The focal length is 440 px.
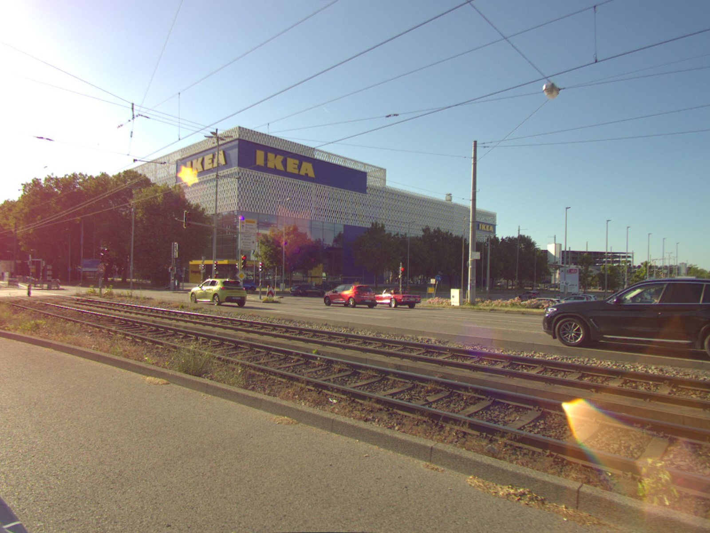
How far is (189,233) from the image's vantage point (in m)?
72.0

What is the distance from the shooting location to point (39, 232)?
2971 inches

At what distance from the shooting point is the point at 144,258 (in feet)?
224

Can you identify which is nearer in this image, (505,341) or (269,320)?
(505,341)

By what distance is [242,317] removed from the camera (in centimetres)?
1732

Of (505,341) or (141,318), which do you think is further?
(141,318)

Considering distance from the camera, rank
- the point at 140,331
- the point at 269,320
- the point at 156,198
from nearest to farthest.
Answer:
the point at 140,331
the point at 269,320
the point at 156,198

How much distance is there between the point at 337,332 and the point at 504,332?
190 inches

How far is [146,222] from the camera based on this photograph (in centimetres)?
6766

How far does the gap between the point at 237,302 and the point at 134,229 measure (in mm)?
55089

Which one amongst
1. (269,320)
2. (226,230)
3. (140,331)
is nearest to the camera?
(140,331)

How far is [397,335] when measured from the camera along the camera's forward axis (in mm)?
12810

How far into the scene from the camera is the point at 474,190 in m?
33.0

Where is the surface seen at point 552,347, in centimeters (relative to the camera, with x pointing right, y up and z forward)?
(440, -176, 1022)

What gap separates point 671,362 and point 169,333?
12170 mm

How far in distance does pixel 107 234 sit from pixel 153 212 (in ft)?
37.7

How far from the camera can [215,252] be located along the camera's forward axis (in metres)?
39.6

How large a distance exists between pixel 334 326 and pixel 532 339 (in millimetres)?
5918

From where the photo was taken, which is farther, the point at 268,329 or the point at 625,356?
the point at 268,329

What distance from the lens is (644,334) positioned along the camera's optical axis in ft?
33.4

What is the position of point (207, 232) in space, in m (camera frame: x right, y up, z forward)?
(-25.79, 5.68, 75.41)

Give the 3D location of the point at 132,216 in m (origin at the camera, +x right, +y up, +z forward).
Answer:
(-36.64, 7.90, 70.50)

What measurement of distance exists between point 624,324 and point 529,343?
2063 mm
